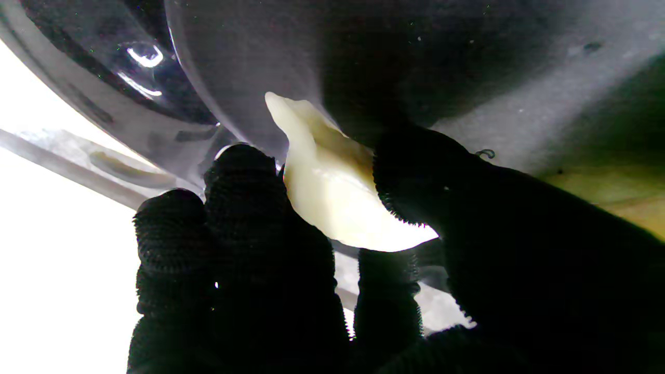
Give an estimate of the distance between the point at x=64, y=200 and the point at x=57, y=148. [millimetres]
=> 77 mm
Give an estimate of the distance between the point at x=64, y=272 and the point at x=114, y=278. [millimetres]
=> 59 mm
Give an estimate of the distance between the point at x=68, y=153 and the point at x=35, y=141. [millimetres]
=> 47 mm
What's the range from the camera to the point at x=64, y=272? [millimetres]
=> 349 mm
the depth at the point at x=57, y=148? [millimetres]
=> 386 mm
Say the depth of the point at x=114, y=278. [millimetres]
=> 357 mm
